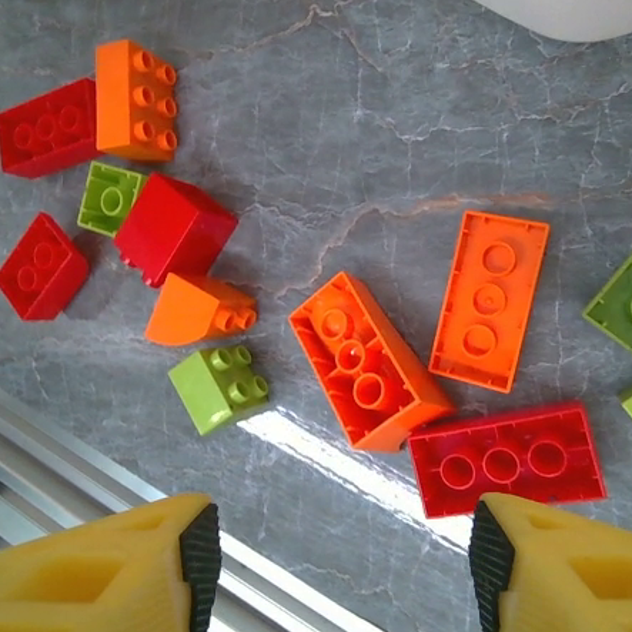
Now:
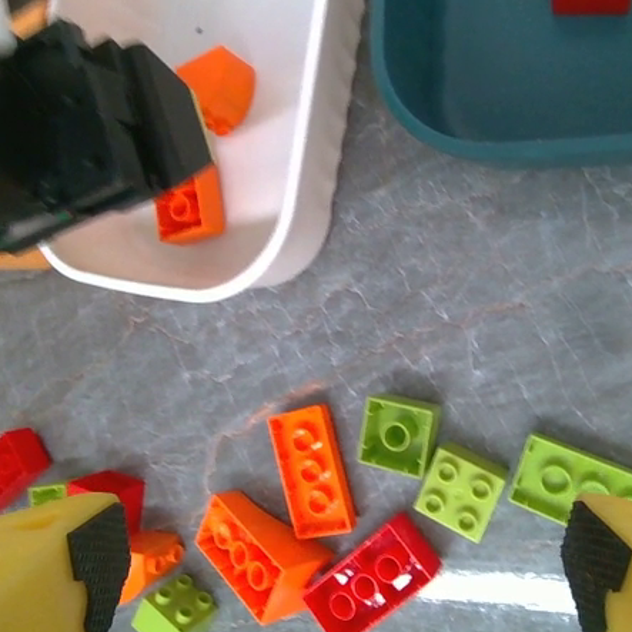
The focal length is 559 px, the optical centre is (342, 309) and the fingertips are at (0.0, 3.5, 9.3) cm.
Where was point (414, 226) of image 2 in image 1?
out of view
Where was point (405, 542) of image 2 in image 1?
[589, 437]
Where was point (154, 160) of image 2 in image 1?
out of view
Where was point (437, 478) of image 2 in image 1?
out of view
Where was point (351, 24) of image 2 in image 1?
out of view
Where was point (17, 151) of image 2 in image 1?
out of view
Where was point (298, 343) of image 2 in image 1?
[544, 136]
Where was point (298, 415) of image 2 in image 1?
[510, 226]
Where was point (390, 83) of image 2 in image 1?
out of view
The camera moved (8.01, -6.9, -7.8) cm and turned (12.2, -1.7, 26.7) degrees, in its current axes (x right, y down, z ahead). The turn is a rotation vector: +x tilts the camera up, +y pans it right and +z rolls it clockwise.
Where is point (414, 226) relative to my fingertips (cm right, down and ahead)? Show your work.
In image 1: out of view, so can't triangulate
Depth ≈ 27.8 cm
Right of the camera = (x - centre x) · depth / focal length = (414 - 342) · 27.8 / 559 = 3.6 cm
Down from the camera = (y - centre y) · depth / focal length = (226 - 309) · 27.8 / 559 = -4.1 cm
From the fingertips = (right, down, depth) - fingertips = (3.6, -4.1, 27.8) - (0.0, 3.5, 9.3) = (3.6, -7.6, 18.5) cm
Between the fingers? no
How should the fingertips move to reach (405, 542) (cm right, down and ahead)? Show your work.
In image 1: (589, 437)
Lens distortion: small
Corrected for the turn = (589, 437) rotated by (-12.2, 1.7, -26.7) degrees = (683, 427)
Disparity in x = 683 - 405 = 278 px
Pixels from centre = 683 - 342 = 341 px
Depth = (focal length · move right - pixels from centre · move ahead) / disparity = (559 · 8.01 - 341 · (-7.8)) / 278 = (4477.59 - (-2659.8)) / 278 = 7137.39 / 278 = 25.7 cm
Right of the camera = (x - centre x) · depth / focal length = (405 - 342) · 25.7 / 559 = 2.9 cm
Down from the camera = (y - centre y) · depth / focal length = (542 - 309) · 25.7 / 559 = 10.7 cm
From the fingertips = (right, down, depth) - fingertips = (2.9, 10.7, 25.7) - (0.0, 3.5, 9.3) = (2.9, 7.2, 16.4) cm
Between the fingers? no
